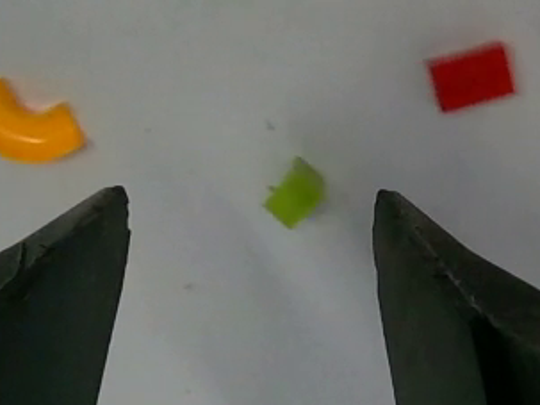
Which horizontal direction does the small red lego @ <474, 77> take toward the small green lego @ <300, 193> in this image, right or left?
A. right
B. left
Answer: B.
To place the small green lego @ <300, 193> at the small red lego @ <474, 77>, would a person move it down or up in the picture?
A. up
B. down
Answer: A.
